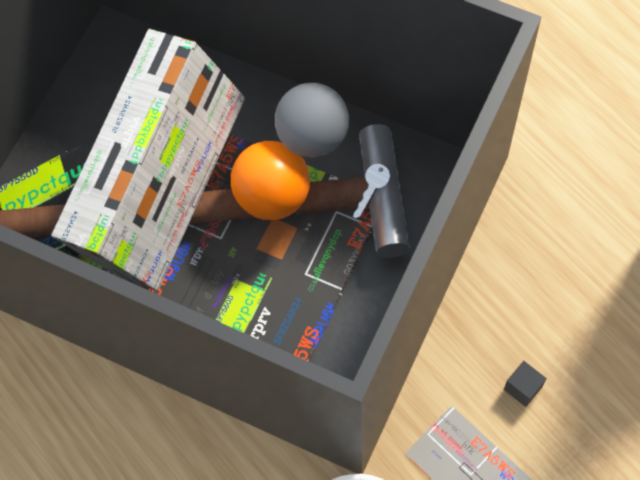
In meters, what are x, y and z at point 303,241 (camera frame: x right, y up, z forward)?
(-0.013, -0.001, 1.027)

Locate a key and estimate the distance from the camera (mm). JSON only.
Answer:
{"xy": [374, 183], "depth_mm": 1010}

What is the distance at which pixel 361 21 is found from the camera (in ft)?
3.147

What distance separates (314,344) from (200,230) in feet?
0.448

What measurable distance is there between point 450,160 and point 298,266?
0.535 feet

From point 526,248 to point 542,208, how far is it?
3.9cm

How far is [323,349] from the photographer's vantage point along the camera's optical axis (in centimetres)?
100.6

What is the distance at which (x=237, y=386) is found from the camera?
0.884 m

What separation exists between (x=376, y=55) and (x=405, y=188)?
0.123 m

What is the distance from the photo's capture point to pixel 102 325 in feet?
2.971

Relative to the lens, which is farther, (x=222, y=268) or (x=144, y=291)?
(x=222, y=268)

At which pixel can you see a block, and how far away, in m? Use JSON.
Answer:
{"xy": [524, 383], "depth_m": 0.966}

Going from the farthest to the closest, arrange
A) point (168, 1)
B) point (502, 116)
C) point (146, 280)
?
1. point (168, 1)
2. point (146, 280)
3. point (502, 116)

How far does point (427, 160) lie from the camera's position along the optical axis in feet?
3.500

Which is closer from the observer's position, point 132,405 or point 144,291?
point 144,291

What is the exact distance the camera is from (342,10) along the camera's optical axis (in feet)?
3.141

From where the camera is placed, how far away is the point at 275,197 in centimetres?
95.5

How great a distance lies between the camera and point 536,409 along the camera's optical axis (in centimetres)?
98.5

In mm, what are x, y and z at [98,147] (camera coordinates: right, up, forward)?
(-159, 66, 903)
